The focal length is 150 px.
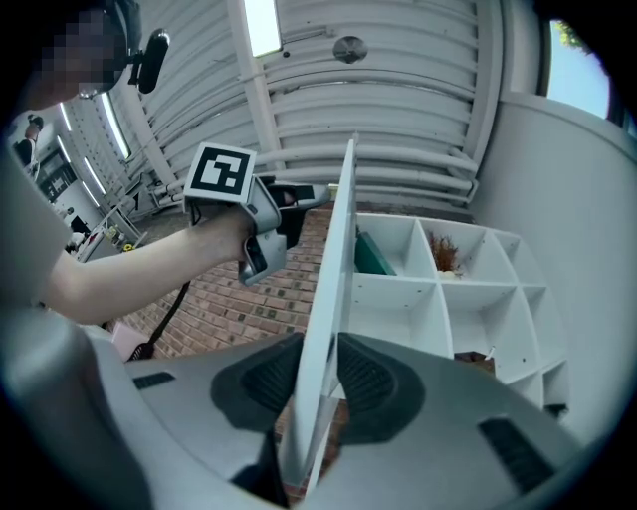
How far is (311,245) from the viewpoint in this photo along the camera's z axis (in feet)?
3.204

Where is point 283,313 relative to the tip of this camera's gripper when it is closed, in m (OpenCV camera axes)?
(-0.166, 0.227, 0.602)

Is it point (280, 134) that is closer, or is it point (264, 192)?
point (264, 192)

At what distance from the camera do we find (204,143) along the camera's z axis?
109mm

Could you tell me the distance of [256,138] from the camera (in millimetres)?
1275

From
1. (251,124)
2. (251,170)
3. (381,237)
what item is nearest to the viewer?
(251,170)

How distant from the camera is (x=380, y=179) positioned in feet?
3.480

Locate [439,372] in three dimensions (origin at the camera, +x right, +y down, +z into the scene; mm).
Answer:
(53, 50, 45)

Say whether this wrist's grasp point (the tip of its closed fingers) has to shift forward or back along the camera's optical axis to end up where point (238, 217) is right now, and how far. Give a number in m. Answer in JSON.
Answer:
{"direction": "forward", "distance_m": 0.049}

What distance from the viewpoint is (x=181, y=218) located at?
60.27 inches

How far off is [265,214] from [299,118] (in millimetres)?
1550

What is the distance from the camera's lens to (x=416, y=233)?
0.567 m

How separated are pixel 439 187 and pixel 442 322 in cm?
122.9

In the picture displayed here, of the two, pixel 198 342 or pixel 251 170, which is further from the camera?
pixel 198 342

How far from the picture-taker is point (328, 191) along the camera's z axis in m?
0.213

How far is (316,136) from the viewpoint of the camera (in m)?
1.190

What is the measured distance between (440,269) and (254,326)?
0.875 m

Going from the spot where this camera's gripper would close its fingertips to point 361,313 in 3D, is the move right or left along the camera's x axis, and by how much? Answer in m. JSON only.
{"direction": "right", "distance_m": 0.188}

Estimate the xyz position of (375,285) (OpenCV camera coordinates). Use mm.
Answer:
(183, 91, 456)

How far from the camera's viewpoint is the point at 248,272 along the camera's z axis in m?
0.167

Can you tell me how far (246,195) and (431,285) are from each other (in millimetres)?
524

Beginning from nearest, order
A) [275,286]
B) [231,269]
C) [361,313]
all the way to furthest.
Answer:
[361,313], [275,286], [231,269]

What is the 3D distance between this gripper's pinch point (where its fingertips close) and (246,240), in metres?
0.117

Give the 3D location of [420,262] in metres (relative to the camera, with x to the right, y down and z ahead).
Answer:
(0.397, 0.022, 0.518)

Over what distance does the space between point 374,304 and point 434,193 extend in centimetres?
111.3

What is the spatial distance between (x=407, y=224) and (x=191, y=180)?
71.5 centimetres

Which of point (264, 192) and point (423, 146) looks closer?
point (264, 192)
